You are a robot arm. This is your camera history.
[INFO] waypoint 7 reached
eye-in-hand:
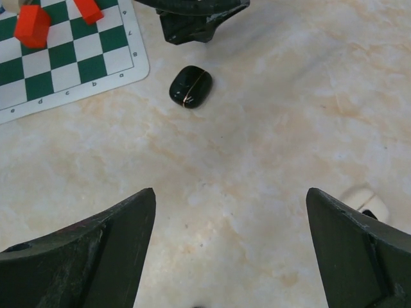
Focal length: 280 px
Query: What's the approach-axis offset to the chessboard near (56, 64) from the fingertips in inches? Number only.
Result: 10.3
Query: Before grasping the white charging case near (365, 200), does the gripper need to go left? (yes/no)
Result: No.
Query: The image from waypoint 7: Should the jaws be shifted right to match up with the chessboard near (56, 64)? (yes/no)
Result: No.
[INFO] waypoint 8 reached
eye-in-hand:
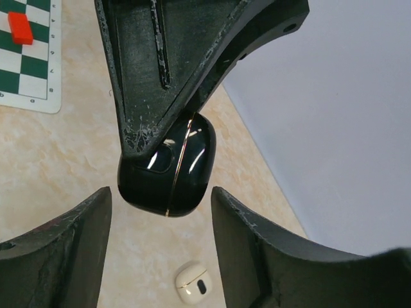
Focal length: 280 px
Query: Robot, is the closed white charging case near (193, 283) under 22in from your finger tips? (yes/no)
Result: Yes.
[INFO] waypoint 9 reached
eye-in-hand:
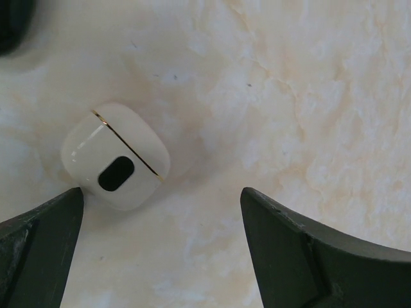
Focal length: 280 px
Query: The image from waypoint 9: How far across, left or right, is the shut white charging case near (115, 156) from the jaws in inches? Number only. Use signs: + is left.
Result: 0.9
